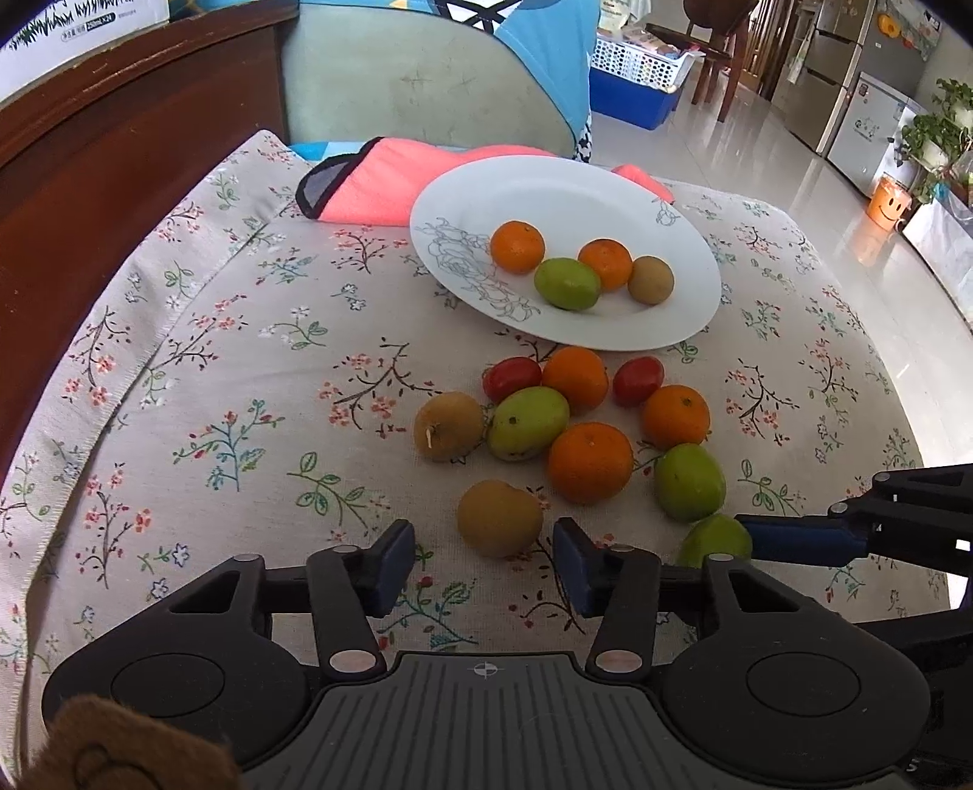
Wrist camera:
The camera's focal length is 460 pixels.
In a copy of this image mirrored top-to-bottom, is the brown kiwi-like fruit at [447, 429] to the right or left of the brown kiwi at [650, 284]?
Left
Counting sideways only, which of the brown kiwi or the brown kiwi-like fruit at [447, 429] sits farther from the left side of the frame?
The brown kiwi
